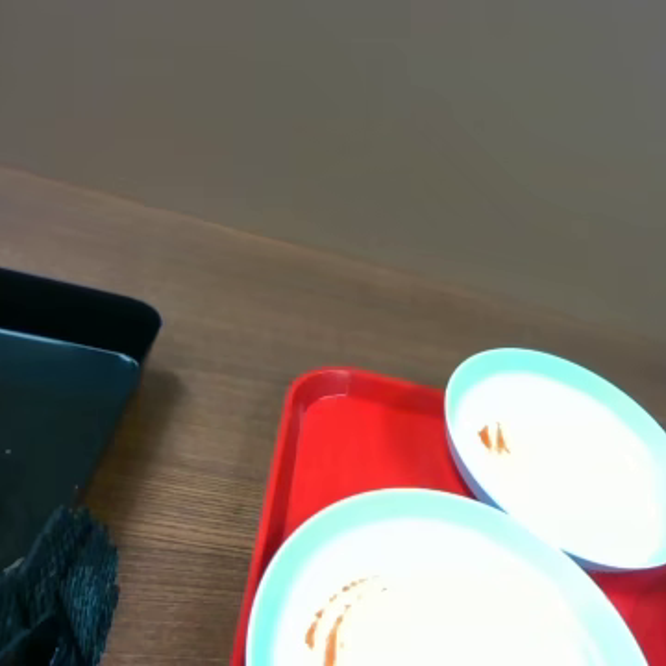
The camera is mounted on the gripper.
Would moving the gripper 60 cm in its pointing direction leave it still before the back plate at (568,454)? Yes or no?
no
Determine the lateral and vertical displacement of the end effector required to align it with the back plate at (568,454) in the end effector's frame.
114 mm to the right; 198 mm down
